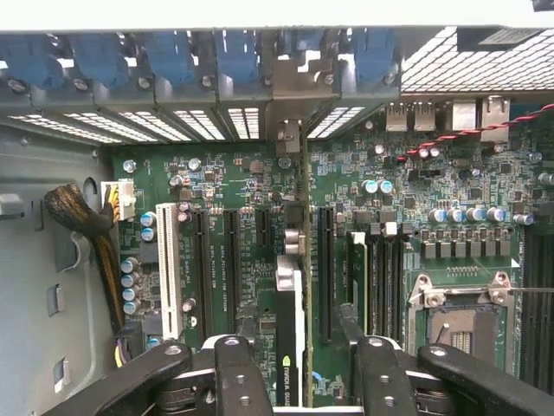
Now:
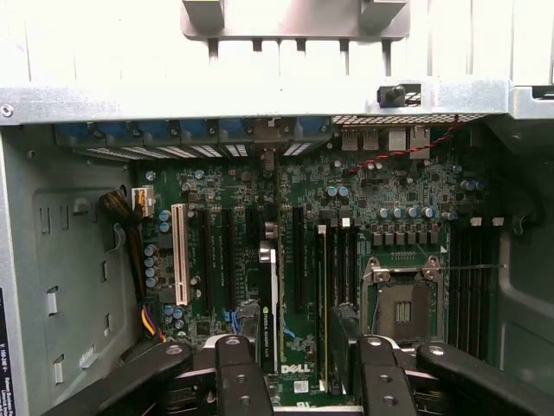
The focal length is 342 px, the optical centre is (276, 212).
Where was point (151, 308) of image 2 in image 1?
[128, 344]
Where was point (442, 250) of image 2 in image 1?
[514, 264]
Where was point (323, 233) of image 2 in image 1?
[361, 243]
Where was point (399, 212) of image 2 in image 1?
[460, 215]
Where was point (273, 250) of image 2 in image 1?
[297, 270]
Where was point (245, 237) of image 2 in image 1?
[255, 247]
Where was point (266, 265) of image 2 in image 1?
[288, 292]
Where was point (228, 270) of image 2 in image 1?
[232, 291]
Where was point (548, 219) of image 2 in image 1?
out of view
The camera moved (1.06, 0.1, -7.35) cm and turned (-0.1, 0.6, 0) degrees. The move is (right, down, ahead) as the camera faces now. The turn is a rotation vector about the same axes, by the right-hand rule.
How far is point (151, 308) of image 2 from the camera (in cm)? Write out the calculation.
Match in image 1: (128, 344)
Lens distortion: small
Corrected for the turn = (128, 344) rotated by (0.1, -0.6, 0) degrees = (124, 344)
Disparity in y = 344 − 308 = 36 px
Pixels from centre = 344 − 212 = 132 px
Depth = (focal length × move down − pixels from centre × move ahead) ÷ disparity = (342 × 0.1 − 132 × (-7.35)) ÷ 36 = (34.2 − (-970.2)) ÷ 36 = 1004.4 ÷ 36 = 27.9 cm
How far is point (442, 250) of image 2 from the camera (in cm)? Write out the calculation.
Match in image 1: (514, 264)
Lens distortion: small
Corrected for the turn = (514, 264) rotated by (0.1, -0.6, 0) degrees = (509, 263)
Disparity in x = 509 − 442 = 67 px
Pixels from centre = 509 − 276 = 233 px
Depth = (focal length × move right − pixels from centre × move ahead) ÷ disparity = (342 × 1.06 − 233 × (-7.35)) ÷ 67 = (362.52 − (-1712.55)) ÷ 67 = 2075.07 ÷ 67 = 31.0 cm
